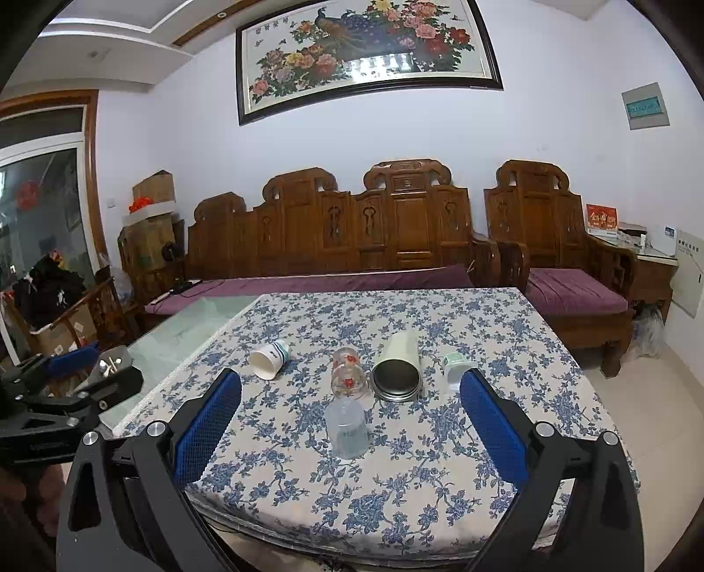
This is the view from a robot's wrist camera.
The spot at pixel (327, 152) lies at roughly 1.56 m from the camera.
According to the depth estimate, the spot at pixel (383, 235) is 1.57 m from the camera.
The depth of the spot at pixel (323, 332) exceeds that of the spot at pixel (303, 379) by 0.19 m.
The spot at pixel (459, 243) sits 1.46 m from the camera.
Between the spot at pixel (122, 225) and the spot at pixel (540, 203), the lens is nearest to the spot at pixel (540, 203).
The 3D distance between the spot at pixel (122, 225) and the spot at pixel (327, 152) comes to 1.85 m.
